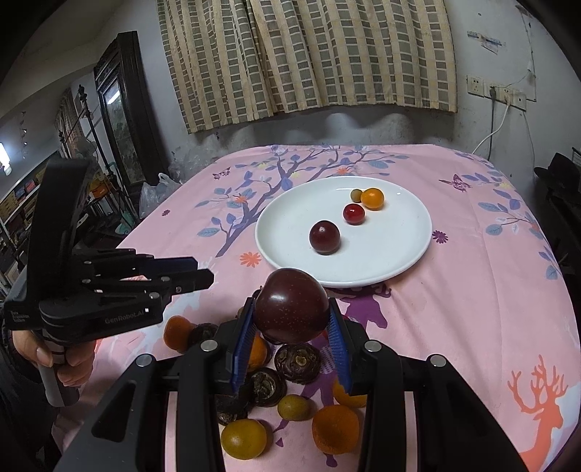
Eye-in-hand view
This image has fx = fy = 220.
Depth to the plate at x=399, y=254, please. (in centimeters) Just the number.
26.7
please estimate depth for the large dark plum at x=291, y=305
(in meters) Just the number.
0.101
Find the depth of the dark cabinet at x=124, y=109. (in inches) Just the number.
38.9
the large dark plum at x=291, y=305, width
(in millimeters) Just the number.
38
